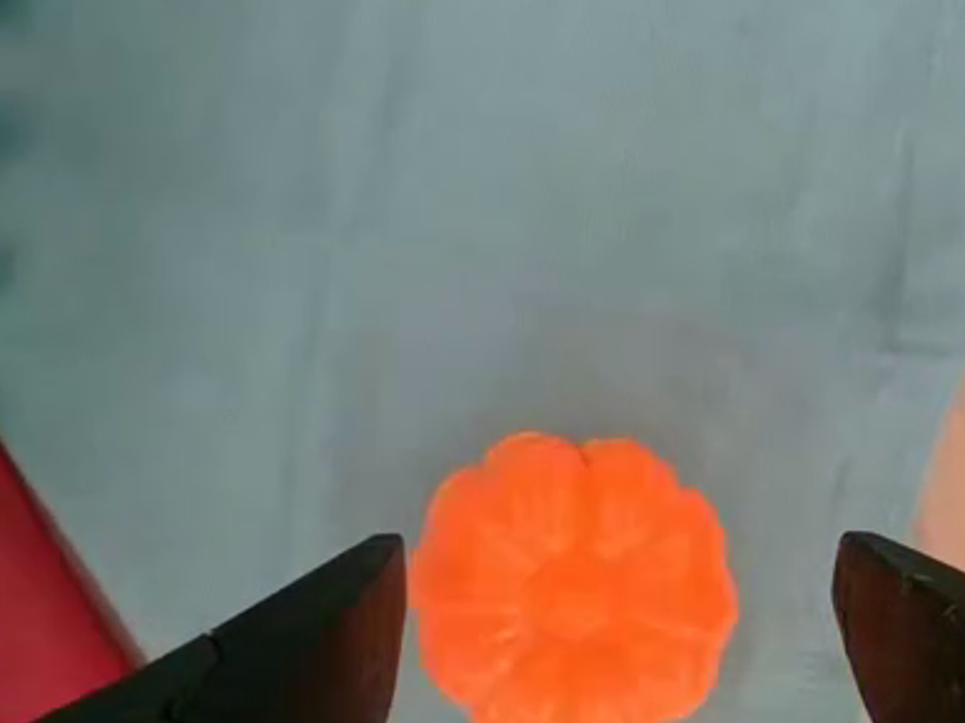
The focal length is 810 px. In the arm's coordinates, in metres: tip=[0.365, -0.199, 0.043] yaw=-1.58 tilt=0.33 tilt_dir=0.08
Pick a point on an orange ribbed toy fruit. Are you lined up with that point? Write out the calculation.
Orange ribbed toy fruit: at (574, 597)
Where the gripper would land: (598, 560)
Gap right in the picture ≈ -0.003 m
Gap up in the picture ≈ -0.005 m
Picture right, in the arm's axes = (cos(yaw), sin(yaw)) = (cos(-1.58), sin(-1.58)) = (-0.009, -1.000)
Picture up, in the arm's axes = (-sin(yaw), cos(yaw)) = (1.000, -0.009)
Move = gap right × picture right + gap up × picture up = -0.003 × (-0.009, -1.000) + (-0.005) × (1.000, -0.009) = (-0.005, 0.003) m
Target = tip + move = (0.365, -0.199) + (-0.005, 0.003) = (0.360, -0.196) m
Length of the move = √((-0.005)² + 0.003²) = 0.006 m
Lined up (within 0.02 m)? 0.006 < 0.02, so yes
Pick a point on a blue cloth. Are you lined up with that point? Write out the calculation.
Blue cloth: at (544, 220)
Where the gripper would land: (598, 560)
Gap right in the picture ≈ -0.008 m
Gap up in the picture ≈ 0.056 m
Picture right, in the arm's axes = (cos(yaw), sin(yaw)) = (cos(-1.58), sin(-1.58)) = (-0.009, -1.000)
Picture up, in the arm's axes = (-sin(yaw), cos(yaw)) = (1.000, -0.009)
Move = gap right × picture right + gap up × picture up = -0.008 × (-0.009, -1.000) + 0.056 × (1.000, -0.009) = (0.056, 0.007) m
Target = tip + move = (0.365, -0.199) + (0.056, 0.007) = (0.421, -0.192) m
Length of the move = √(0.056² + 0.007²) = 0.056 m
Lined up (within 0.02 m)? 0.056 ≥ 0.02, so no
